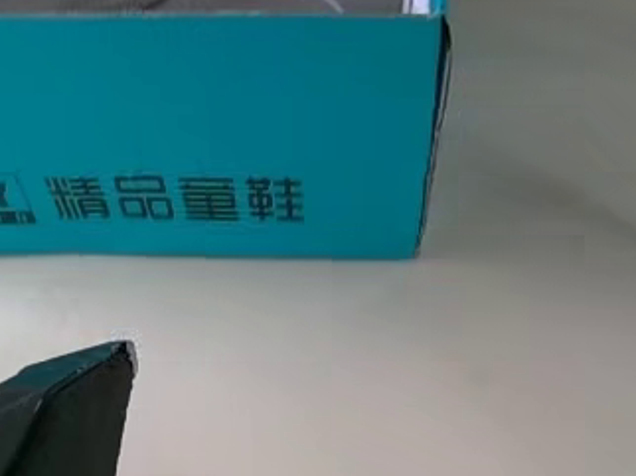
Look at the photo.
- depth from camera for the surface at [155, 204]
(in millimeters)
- 238 millimeters
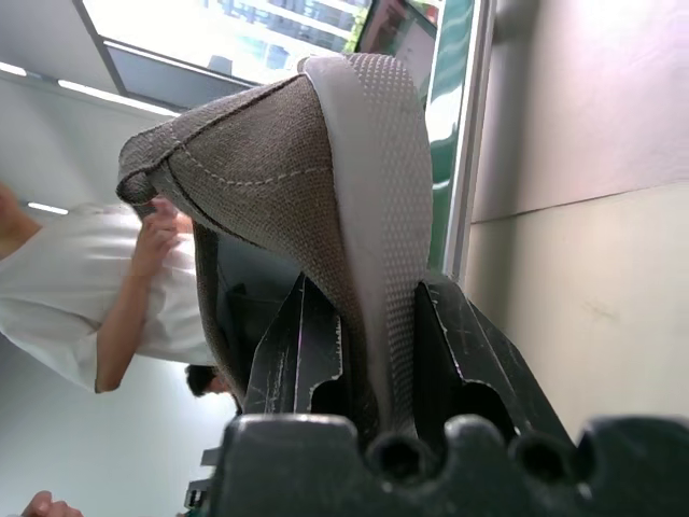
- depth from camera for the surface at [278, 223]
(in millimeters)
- 74 millimeters
